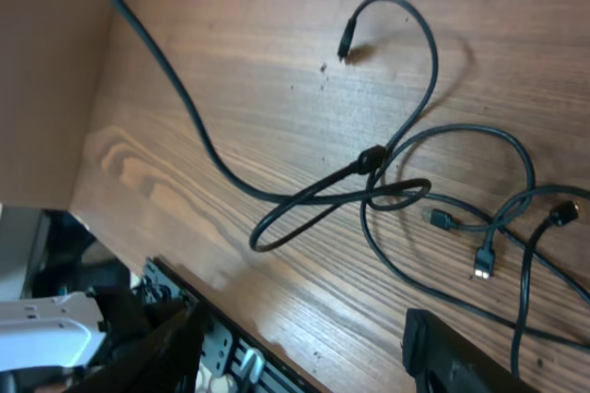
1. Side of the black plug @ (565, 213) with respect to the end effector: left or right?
right
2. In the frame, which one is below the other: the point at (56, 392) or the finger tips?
the point at (56, 392)
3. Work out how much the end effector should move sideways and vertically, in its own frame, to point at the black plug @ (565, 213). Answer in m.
right by 0.194 m; down by 0.051 m
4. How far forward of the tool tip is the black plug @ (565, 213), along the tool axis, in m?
0.165 m
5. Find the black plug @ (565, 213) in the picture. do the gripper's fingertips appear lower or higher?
lower
